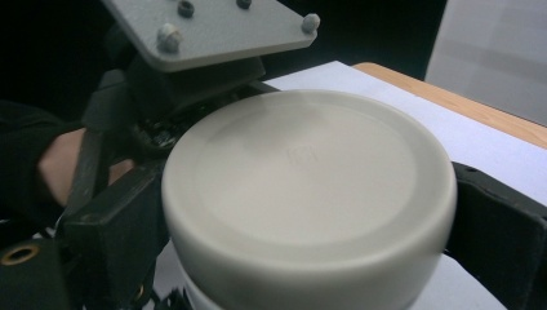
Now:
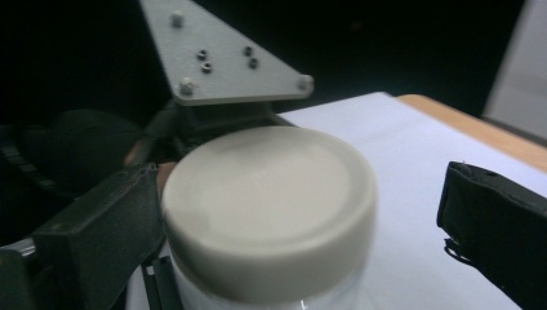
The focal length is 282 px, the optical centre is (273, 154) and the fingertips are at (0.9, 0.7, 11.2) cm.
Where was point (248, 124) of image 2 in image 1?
[229, 97]
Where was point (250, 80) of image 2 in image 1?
[245, 26]
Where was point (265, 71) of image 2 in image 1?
[259, 12]
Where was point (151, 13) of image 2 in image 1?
out of view
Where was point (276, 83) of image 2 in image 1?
[276, 28]
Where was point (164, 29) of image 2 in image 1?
out of view
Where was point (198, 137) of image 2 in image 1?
[163, 122]
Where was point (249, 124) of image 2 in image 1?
[230, 97]
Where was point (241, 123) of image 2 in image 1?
[225, 94]
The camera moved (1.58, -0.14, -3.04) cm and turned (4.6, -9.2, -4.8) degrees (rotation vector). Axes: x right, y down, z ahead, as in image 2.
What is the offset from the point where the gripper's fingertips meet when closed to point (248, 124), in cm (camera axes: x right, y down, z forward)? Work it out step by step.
In image 1: (229, 97)
Lens distortion: small
With the camera's turn undone = (229, 97) rotated by (-4.6, 9.2, 4.8) degrees = (279, 119)
Shift in x = 279 - 248 = 31 px
Pixels from centre = 279 - 273 = 6 px
Depth = (focal length * move right - pixels from centre * move ahead) / shift = (282 * 1.58 - 6 * (-3.04)) / 31 = (445.56 - (-18.24)) / 31 = 463.8 / 31 = 15.0 cm
Right of the camera = (x - centre x) * depth / focal length = (248 - 273) * 15.0 / 282 = -1.3 cm
Down from the camera = (y - centre y) * depth / focal length = (124 - 154) * 15.0 / 282 = -1.6 cm
Offset = (right, down, depth) - fingertips = (-1.3, -1.6, 15.0) - (0.9, 0.7, 11.2) = (-2.2, -2.3, 3.8) cm
If I closed now, would that point be between the fingertips? no
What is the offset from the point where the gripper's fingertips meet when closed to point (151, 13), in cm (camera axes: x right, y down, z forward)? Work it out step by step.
In image 1: out of view, so can't triangulate
Estimated depth ≈ 12.2 cm
Right of the camera = (x - centre x) * depth / focal length = (151 - 273) * 12.2 / 282 = -5.3 cm
Down from the camera = (y - centre y) * depth / focal length = (13 - 154) * 12.2 / 282 = -6.1 cm
Offset = (right, down, depth) - fingertips = (-5.3, -6.1, 12.2) - (0.9, 0.7, 11.2) = (-6.2, -6.8, 1.0) cm
If I closed now, would that point be between the fingertips? no
